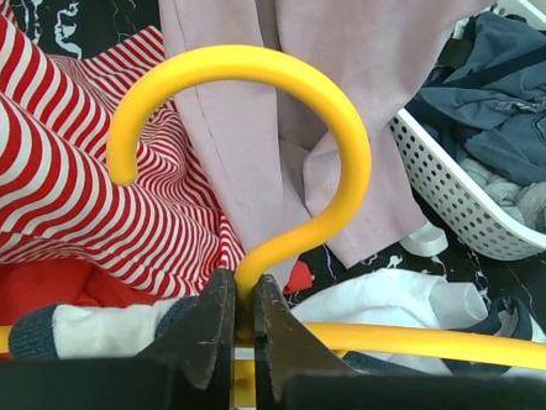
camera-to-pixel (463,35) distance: 533 millimeters
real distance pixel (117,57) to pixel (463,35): 371 millimeters
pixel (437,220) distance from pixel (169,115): 278 millimeters
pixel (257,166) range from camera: 373 millimeters
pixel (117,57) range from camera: 504 millimeters
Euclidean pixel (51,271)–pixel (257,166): 169 millimeters
